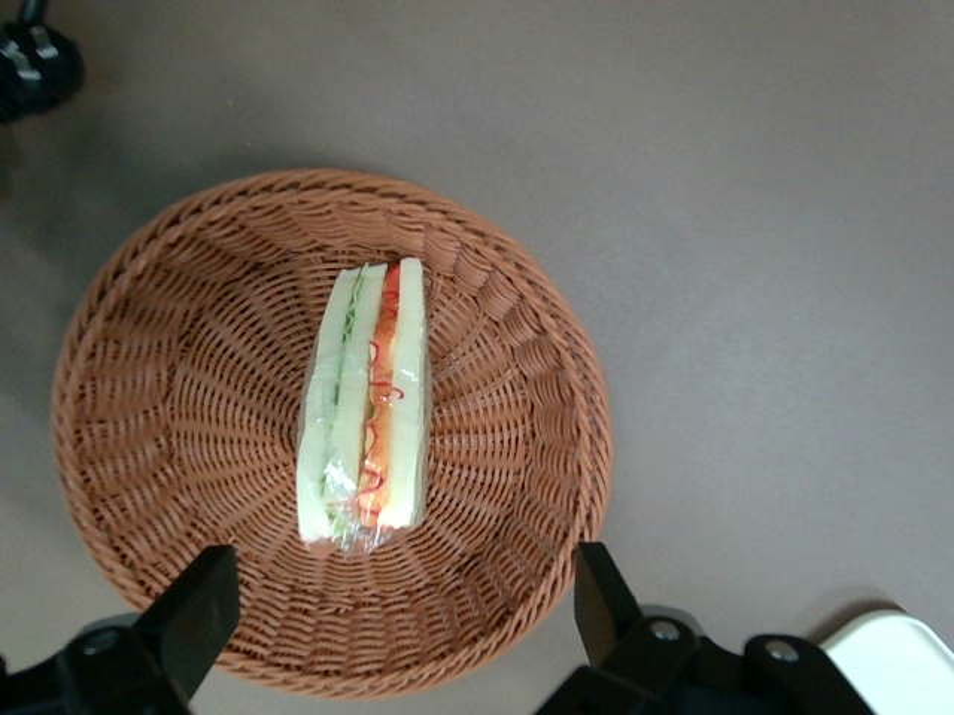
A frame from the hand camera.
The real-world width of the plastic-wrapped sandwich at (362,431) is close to 5.4 centimetres.
